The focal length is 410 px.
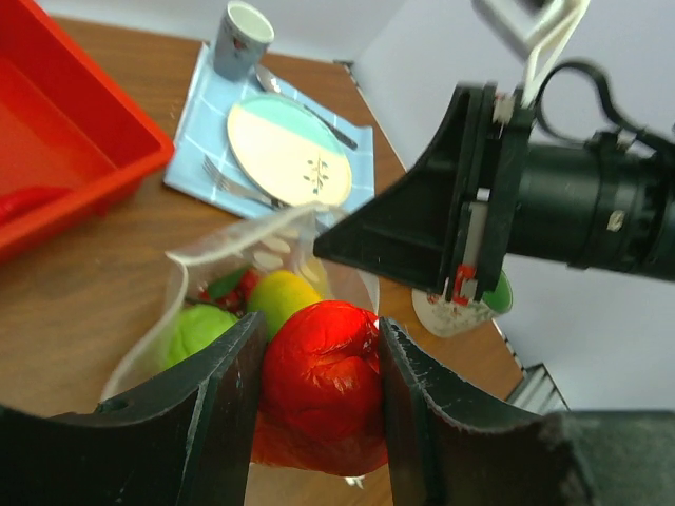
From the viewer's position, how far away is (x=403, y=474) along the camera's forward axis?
0.296 ft

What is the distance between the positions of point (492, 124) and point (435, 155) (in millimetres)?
28

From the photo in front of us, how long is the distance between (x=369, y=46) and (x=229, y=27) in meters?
0.419

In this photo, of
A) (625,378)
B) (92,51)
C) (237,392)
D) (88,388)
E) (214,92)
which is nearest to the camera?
(237,392)

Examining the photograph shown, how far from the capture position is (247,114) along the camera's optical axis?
58.9 centimetres

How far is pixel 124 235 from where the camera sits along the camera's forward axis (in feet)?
1.358

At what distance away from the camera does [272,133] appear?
605 millimetres

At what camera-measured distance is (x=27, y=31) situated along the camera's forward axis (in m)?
0.388

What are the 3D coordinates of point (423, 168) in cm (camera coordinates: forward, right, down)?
(19.9, 3.8, -4.3)

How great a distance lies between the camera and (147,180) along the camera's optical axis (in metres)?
0.457

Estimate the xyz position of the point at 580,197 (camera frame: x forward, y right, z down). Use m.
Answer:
(0.175, 0.101, -0.025)

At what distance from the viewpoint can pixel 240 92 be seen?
0.612 m

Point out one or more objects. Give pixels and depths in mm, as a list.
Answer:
- round red fruit (321,386): 118 mm

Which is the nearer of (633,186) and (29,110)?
(633,186)

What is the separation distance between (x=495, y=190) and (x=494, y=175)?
0.016 meters

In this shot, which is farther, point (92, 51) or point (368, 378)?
point (92, 51)

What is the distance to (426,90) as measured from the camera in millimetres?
811

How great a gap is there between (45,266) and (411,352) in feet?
1.245
